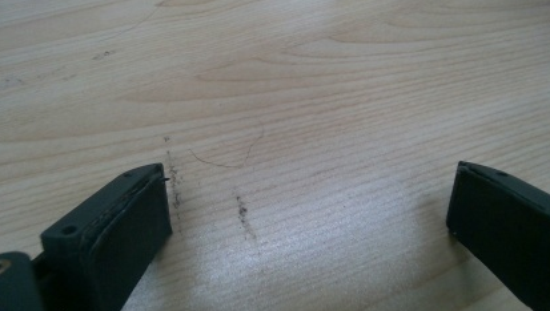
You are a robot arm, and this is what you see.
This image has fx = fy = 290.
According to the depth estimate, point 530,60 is 12.6 cm from the camera.
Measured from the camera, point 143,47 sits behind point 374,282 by 4.5 cm.
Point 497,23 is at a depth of 13.6 cm.
